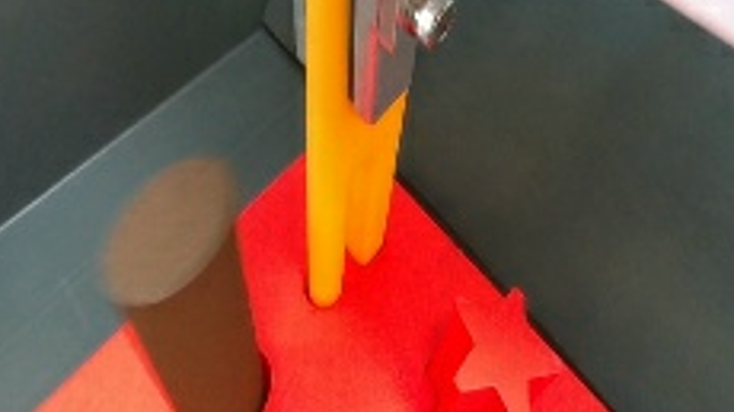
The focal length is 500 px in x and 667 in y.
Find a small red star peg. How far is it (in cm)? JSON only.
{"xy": [486, 372], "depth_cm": 16.3}
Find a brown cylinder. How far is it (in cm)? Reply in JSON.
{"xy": [173, 260], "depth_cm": 11.2}
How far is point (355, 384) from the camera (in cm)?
20.0
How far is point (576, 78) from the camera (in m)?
0.250
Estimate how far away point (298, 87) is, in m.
0.341
